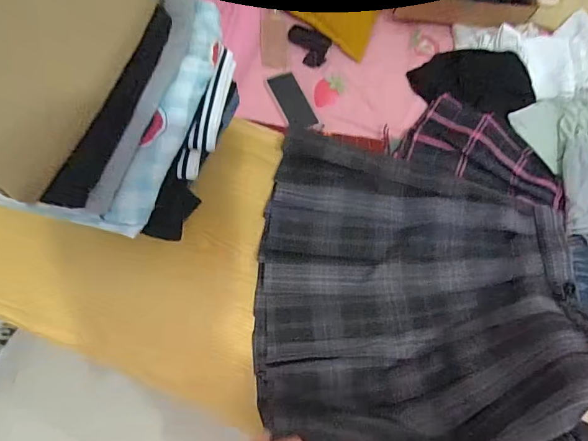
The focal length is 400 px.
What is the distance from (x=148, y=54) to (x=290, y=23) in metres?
0.683

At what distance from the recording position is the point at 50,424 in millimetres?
1447

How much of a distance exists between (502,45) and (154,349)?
1003 millimetres

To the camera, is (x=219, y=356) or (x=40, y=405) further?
(x=40, y=405)

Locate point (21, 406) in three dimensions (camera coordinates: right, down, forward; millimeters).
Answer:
(-880, 605, 1395)

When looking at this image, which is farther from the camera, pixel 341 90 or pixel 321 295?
pixel 341 90

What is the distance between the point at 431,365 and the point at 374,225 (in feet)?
0.646

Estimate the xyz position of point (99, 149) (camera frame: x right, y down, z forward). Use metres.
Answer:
(-0.180, -0.067, 0.395)

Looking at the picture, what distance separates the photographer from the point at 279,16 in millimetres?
1003

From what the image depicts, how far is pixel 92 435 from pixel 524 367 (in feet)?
5.141

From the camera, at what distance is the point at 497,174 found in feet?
2.858

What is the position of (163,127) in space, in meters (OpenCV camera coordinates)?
(-0.135, -0.097, 0.435)

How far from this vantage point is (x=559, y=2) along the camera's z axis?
982mm

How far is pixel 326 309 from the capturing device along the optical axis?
0.536m

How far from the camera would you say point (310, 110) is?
38.85 inches

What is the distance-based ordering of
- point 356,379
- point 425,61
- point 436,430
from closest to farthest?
point 436,430 → point 356,379 → point 425,61

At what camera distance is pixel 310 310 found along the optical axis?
537 mm

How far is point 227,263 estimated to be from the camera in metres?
0.583

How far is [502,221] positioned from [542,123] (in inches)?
21.47

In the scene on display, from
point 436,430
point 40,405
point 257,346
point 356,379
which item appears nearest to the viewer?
point 436,430

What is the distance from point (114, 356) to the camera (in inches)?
22.28

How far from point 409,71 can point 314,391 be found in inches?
32.36

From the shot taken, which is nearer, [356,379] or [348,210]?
[356,379]
